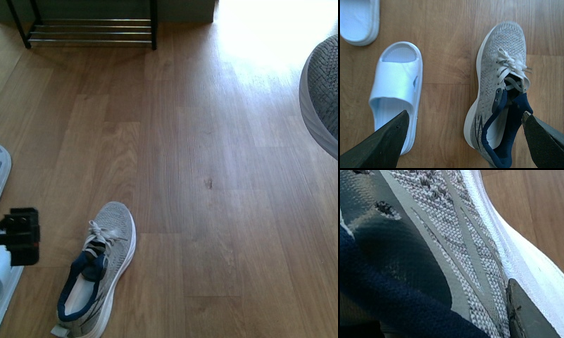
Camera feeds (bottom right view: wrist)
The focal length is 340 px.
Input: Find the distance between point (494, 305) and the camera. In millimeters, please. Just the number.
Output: 82
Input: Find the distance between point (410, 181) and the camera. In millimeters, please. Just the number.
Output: 85
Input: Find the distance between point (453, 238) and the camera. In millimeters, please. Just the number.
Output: 86
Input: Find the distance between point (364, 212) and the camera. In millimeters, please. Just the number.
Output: 69
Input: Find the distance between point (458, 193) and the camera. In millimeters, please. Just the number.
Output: 101
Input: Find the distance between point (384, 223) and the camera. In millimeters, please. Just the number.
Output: 70
